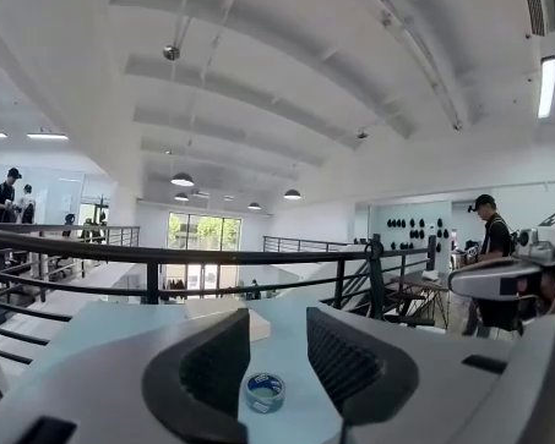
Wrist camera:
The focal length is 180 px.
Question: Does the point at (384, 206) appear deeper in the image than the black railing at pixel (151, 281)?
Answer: Yes

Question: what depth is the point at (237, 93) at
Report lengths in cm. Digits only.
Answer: 307.3

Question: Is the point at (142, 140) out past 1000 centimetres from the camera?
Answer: No

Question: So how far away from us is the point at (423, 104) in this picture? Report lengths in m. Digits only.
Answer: 2.617

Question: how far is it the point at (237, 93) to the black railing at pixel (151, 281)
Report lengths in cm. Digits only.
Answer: 357.2

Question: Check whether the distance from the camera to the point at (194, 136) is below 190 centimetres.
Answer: No

